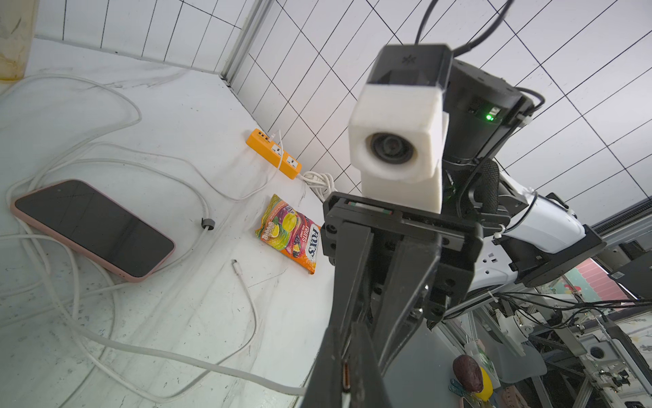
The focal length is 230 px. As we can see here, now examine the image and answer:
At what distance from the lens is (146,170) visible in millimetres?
379

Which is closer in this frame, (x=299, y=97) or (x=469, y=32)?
(x=469, y=32)

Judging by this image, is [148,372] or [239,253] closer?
[148,372]

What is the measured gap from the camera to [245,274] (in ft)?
1.317

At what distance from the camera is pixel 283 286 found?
443 millimetres

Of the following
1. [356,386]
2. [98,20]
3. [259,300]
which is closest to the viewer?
[356,386]

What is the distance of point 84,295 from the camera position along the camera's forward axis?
252 millimetres

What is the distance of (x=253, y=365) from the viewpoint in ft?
1.090

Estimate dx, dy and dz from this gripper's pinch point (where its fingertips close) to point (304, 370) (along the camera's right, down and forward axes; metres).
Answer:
(-0.050, 0.207, 0.284)

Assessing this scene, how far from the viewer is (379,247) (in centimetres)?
15.0

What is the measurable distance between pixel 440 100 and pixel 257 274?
41.0 centimetres

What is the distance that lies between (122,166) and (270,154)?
0.314 m

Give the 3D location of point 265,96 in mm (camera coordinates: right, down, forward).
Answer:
(-221, -321, 726)

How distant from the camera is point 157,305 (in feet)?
0.962

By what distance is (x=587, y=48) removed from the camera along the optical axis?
0.481 m

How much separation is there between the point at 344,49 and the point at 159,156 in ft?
1.669

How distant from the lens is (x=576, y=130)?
1.737 feet

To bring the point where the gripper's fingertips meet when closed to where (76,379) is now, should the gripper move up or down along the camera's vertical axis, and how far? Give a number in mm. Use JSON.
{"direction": "down", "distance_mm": 107}

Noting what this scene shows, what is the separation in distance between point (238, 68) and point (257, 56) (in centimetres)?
8.0

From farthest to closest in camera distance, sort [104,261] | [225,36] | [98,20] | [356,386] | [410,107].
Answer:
[225,36], [98,20], [104,261], [410,107], [356,386]

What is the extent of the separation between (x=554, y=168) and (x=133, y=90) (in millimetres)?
960

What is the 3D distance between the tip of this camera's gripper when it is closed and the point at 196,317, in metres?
0.308

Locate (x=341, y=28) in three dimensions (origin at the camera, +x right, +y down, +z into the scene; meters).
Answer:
(0.019, -0.438, 0.607)

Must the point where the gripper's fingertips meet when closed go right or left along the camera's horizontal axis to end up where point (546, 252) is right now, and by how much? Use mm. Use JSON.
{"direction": "right", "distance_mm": 324}

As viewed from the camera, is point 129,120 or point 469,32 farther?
point 469,32

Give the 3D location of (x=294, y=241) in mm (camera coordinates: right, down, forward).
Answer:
(-85, 75, 493)

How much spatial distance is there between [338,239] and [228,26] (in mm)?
760
